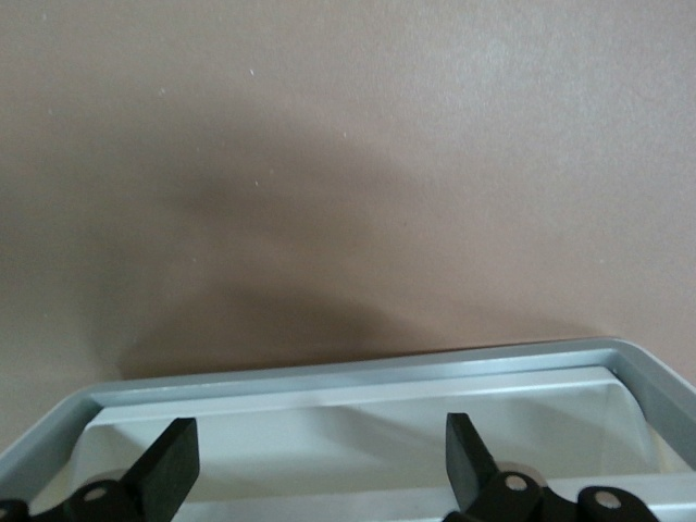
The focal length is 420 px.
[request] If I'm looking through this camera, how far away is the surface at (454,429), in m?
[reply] 0.138
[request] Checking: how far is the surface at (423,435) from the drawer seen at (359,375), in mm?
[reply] 40
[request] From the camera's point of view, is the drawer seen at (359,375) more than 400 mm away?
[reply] No
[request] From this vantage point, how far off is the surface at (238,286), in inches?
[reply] 8.0
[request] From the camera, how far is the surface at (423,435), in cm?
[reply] 19.3
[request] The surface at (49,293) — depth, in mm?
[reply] 212
